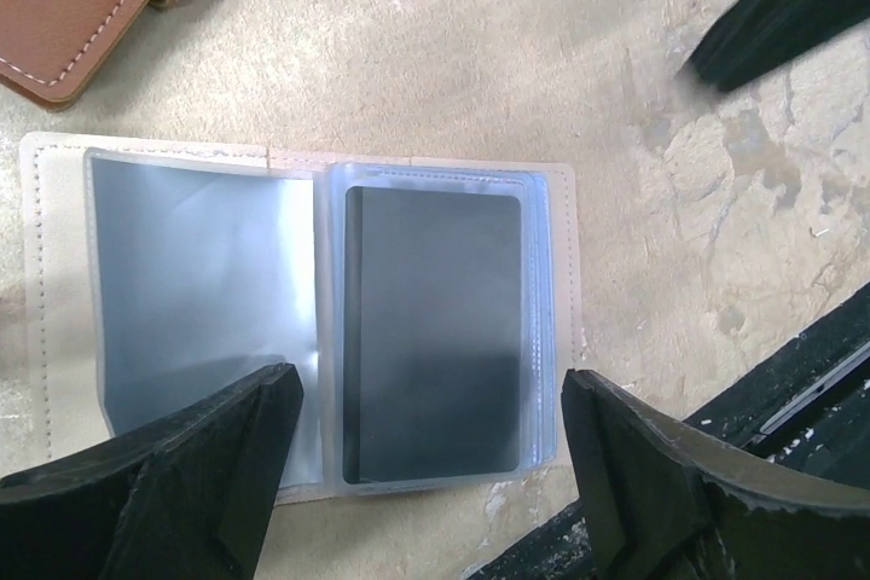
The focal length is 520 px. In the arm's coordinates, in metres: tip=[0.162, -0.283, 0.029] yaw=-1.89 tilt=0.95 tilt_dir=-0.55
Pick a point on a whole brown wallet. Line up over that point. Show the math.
Whole brown wallet: at (36, 42)
Where the gripper would land: (419, 376)
Gap right in the image: about -0.096 m
Gap up in the image: about 0.080 m
Image right, in the arm's axes = (cos(yaw), sin(yaw)) = (cos(-1.89), sin(-1.89)) = (-0.314, -0.949)
Image up, in the arm's axes = (-sin(yaw), cos(yaw)) = (0.949, -0.314)
Move = gap right * image right + gap up * image up = -0.096 * (-0.314, -0.949) + 0.080 * (0.949, -0.314) = (0.106, 0.066) m
Goal = tip + move = (0.162, -0.283) + (0.106, 0.066) = (0.268, -0.217) m
Distance to move = sqrt(0.106^2 + 0.066^2) = 0.125 m
Lined up before the move (within 0.02 m)? 0.125 >= 0.02, so no
